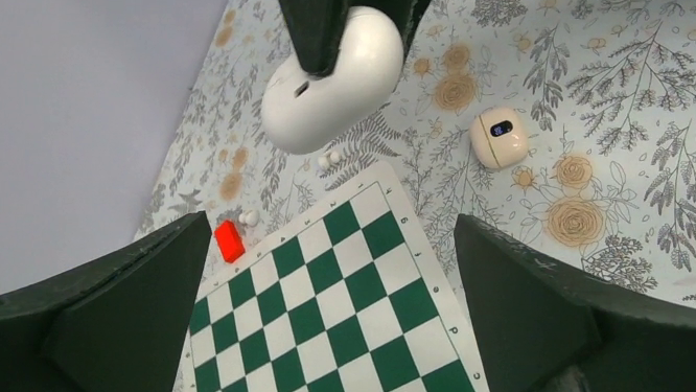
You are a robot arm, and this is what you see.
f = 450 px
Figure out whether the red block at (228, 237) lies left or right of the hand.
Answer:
left
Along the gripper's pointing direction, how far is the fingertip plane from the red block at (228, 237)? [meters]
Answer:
~0.205 m
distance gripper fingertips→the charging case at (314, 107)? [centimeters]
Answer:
~4.0 cm
